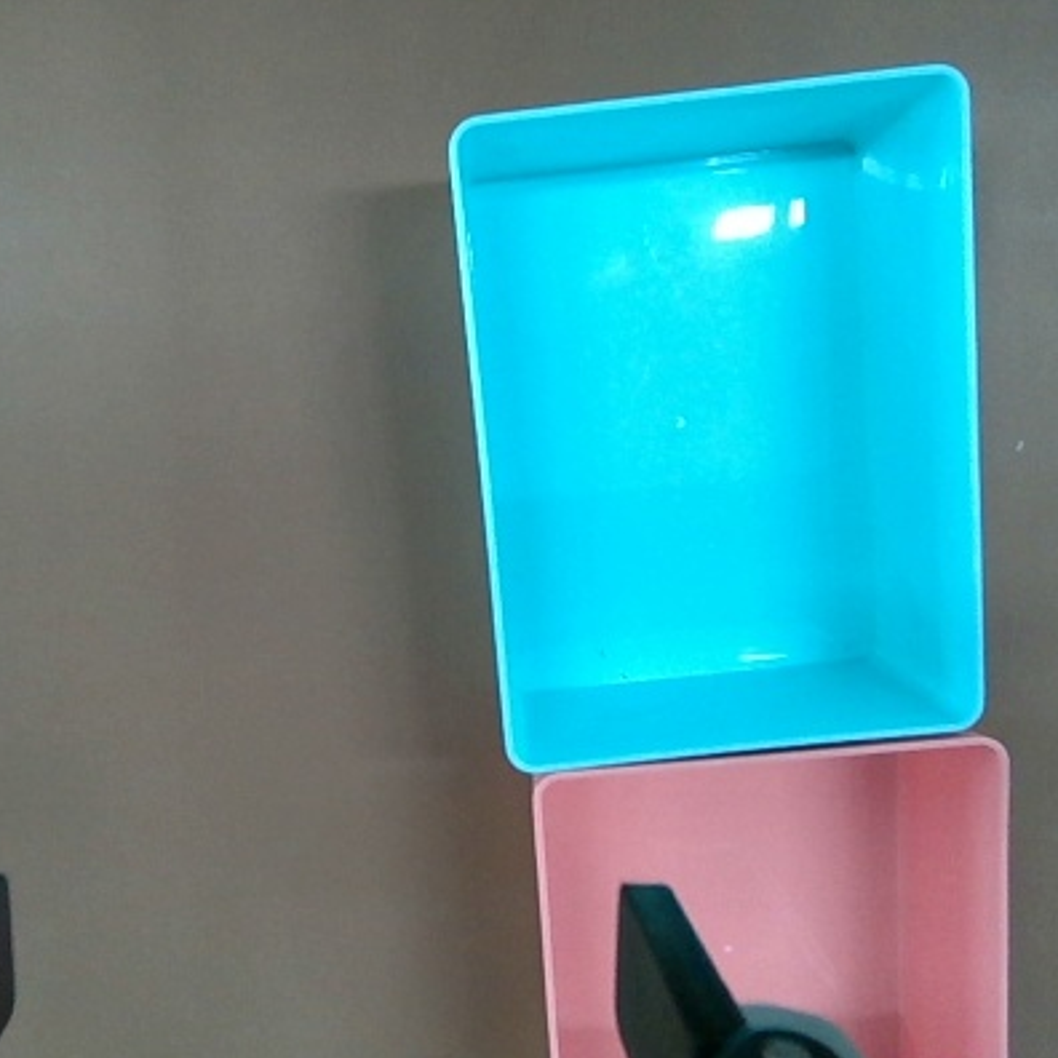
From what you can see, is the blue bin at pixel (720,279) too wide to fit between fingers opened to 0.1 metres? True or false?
True

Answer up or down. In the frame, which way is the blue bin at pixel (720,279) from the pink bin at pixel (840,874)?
Up

